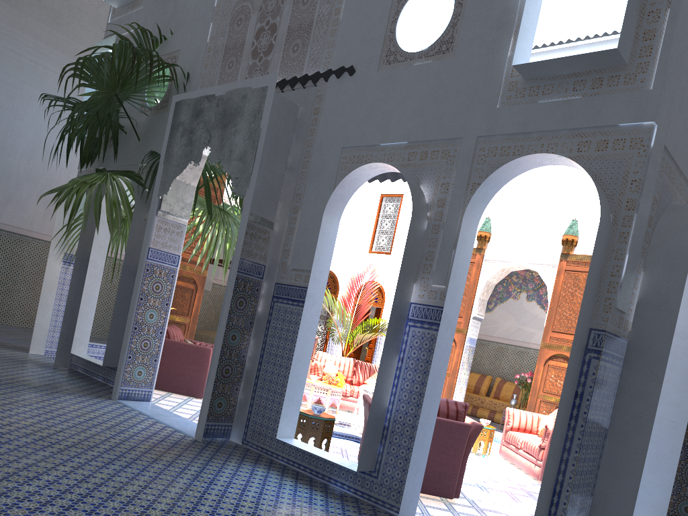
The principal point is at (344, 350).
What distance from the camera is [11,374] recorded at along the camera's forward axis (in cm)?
471

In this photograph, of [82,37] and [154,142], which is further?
[82,37]

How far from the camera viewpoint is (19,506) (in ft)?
7.01

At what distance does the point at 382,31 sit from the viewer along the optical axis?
353cm

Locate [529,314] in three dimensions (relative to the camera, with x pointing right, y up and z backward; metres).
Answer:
(3.17, 0.62, -10.05)

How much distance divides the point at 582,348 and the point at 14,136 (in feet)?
27.9

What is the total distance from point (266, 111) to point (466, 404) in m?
2.32

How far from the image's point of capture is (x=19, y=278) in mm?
8535

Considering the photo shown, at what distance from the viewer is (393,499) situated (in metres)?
3.08

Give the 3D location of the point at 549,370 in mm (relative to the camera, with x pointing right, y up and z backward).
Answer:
(2549, -242, -7286)

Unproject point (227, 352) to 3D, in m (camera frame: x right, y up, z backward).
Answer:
(-0.77, -0.01, -3.89)

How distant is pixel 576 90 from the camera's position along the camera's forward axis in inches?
106

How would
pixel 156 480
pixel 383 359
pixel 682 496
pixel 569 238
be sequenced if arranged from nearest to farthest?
pixel 156 480
pixel 383 359
pixel 682 496
pixel 569 238

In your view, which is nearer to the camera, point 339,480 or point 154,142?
point 339,480

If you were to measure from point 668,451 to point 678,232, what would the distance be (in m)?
1.18

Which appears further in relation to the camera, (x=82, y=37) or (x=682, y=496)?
(x=82, y=37)

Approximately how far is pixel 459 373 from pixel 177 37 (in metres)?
5.27

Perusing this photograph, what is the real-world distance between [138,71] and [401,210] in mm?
5225

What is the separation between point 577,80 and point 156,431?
122 inches

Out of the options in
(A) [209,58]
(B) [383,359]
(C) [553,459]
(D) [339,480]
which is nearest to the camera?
(C) [553,459]

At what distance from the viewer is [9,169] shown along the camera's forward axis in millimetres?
8209

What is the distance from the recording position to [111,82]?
4.93 metres

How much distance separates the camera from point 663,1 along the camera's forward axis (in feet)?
8.16
